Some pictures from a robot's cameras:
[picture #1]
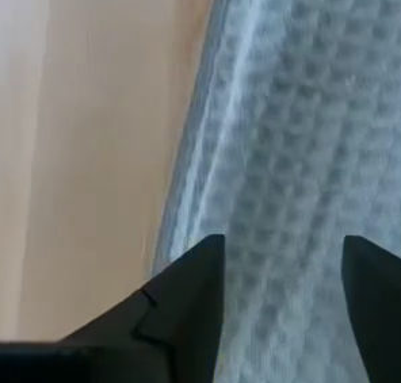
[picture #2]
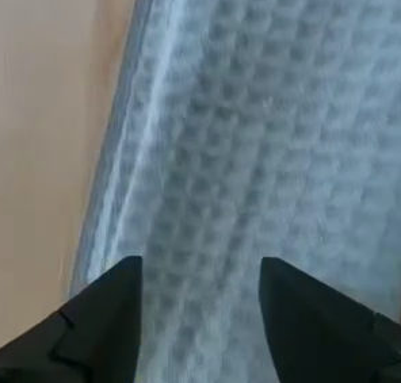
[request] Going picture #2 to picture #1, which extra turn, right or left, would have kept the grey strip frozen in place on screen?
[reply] right
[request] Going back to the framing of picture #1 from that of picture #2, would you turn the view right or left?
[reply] left
